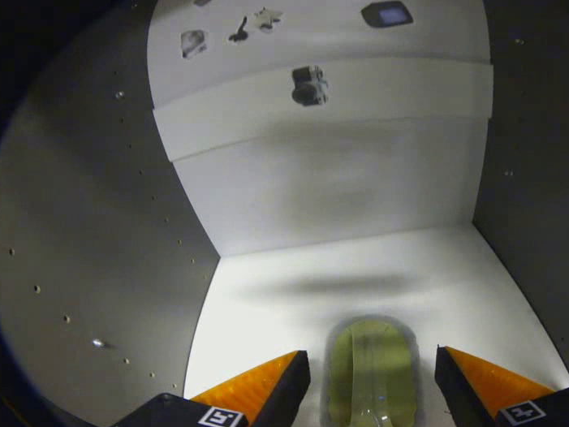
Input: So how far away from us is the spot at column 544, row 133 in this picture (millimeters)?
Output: 127
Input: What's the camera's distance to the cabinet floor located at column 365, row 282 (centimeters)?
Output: 25.5
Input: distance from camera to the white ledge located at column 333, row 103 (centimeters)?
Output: 23.1
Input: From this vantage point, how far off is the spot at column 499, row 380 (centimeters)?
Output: 6.2
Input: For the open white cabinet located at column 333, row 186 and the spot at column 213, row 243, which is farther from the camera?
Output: spot at column 213, row 243
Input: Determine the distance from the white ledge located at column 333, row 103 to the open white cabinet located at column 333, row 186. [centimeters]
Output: 10.2
